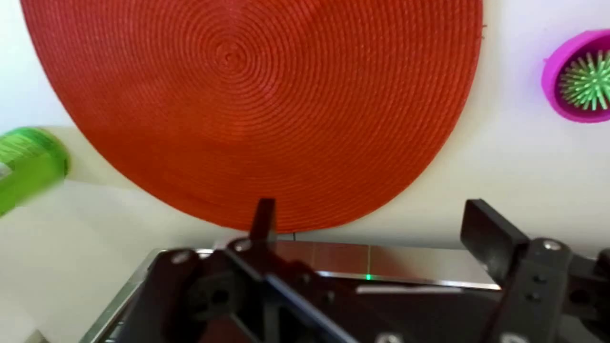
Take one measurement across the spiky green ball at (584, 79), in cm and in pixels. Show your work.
True size ≈ 3.3 cm
Endpoints: (584, 59), (584, 109)
Size in the image = 109 − 59 = 50 px
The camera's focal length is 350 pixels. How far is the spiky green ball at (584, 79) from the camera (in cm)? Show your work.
Depth = focal length × true size ÷ size in the image = 350 × 3.3 ÷ 50 = 23.1 cm
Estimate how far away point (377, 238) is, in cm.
35.9
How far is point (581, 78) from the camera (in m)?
0.234
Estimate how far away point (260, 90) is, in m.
0.298
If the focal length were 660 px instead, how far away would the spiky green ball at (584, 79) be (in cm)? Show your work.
Depth = focal length × true size ÷ size in the image = 660 × 3.3 ÷ 50 = 43.6 cm
